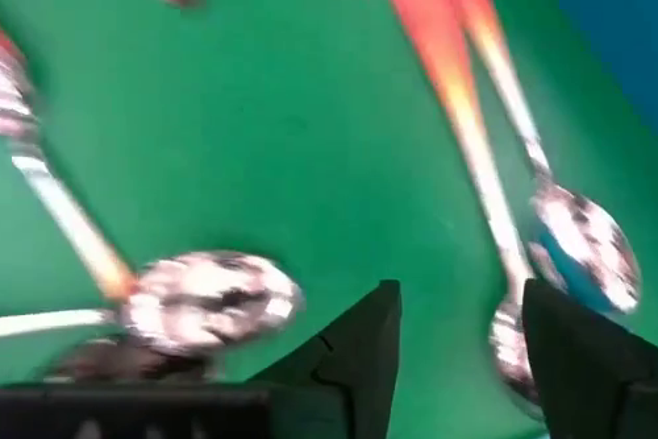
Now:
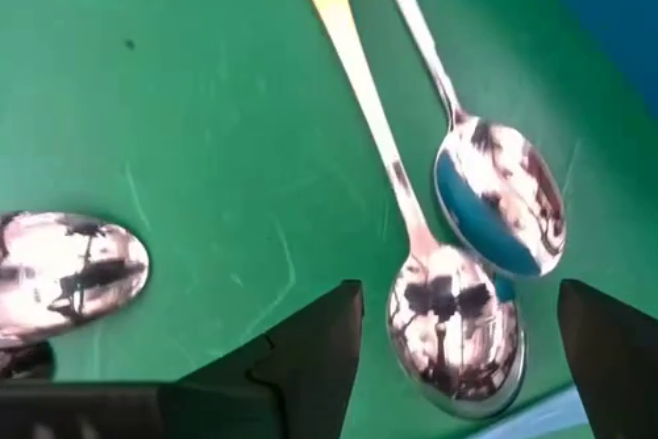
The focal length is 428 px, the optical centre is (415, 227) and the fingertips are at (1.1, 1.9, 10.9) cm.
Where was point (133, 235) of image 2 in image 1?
[281, 270]
